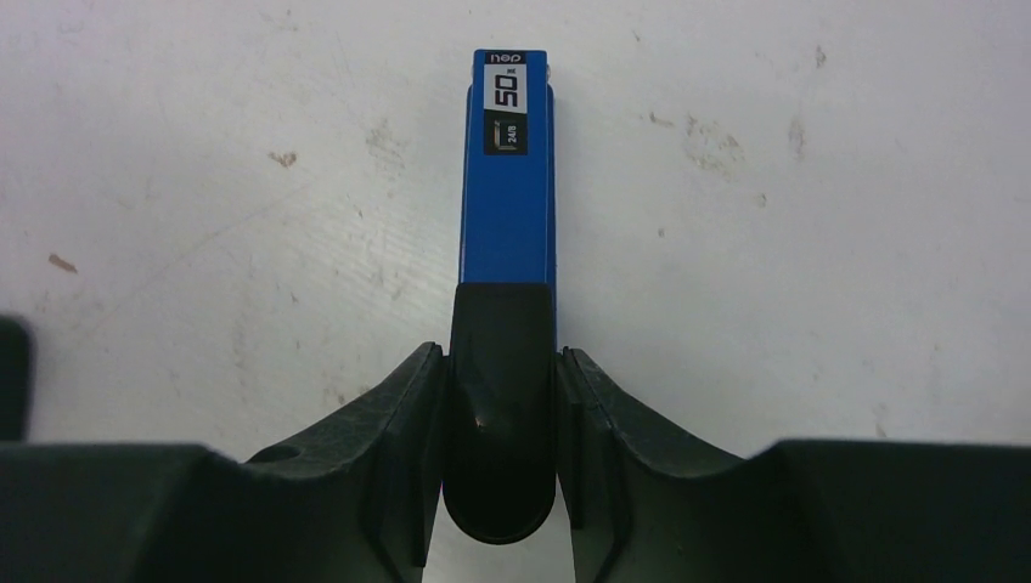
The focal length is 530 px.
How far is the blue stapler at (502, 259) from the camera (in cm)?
15.2
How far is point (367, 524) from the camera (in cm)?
6.6
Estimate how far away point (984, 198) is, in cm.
19.2
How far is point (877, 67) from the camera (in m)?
0.198
